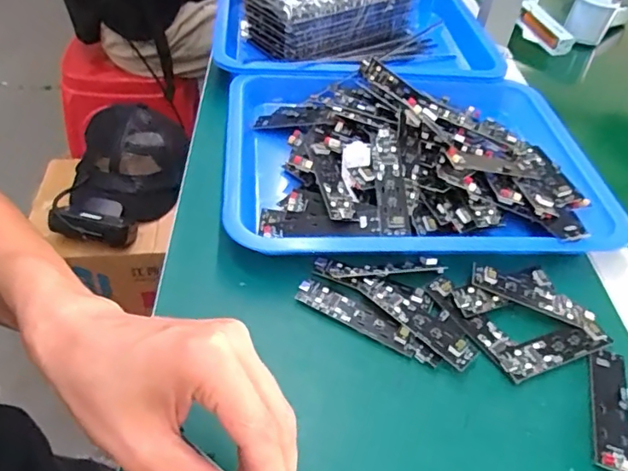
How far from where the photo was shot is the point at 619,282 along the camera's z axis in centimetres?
44.1

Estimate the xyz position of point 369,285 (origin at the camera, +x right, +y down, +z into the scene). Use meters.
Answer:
(0.041, 0.037, 0.389)

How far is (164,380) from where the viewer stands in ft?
0.729

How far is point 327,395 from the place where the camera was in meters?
0.330

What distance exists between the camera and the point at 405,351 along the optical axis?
0.360 meters

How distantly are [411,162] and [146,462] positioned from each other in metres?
0.304

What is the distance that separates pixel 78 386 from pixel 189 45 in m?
1.041

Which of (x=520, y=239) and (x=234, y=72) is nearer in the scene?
(x=520, y=239)

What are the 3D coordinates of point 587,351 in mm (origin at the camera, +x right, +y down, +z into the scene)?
(193, 82, 371)

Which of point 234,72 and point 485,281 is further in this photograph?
point 234,72

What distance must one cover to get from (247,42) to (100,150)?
0.276 m

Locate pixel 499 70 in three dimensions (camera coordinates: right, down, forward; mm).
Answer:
(205, -182, 581)

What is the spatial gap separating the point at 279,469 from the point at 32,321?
137 mm

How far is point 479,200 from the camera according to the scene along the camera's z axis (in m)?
0.436

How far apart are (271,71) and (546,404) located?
406 mm

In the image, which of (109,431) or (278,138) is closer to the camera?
(109,431)

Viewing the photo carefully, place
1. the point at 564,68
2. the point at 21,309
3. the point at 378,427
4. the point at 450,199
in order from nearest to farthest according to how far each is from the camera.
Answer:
the point at 21,309
the point at 378,427
the point at 450,199
the point at 564,68

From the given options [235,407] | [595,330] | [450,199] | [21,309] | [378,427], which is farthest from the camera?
[450,199]

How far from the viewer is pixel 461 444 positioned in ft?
1.060

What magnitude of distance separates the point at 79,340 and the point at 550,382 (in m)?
0.296

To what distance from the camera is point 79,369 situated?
0.234 m

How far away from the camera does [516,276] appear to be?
0.406 meters

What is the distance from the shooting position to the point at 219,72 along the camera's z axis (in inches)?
22.60
